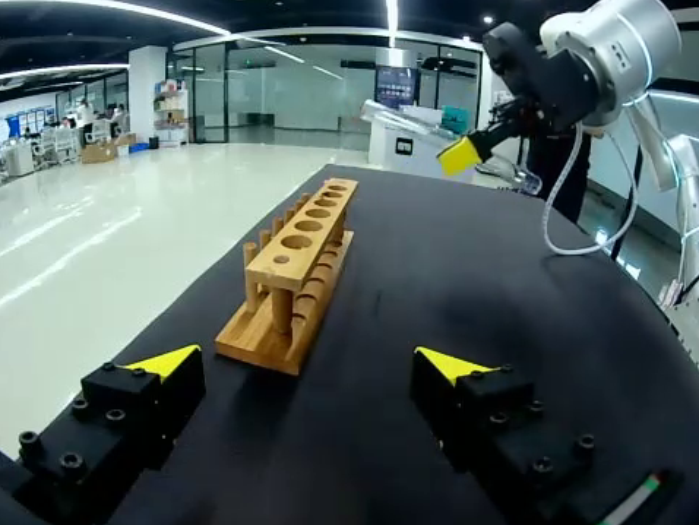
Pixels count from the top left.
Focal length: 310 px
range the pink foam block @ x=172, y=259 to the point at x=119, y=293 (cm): Pink foam block not found.
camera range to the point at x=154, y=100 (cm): 467.0
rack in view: YES.
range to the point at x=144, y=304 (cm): 147.4
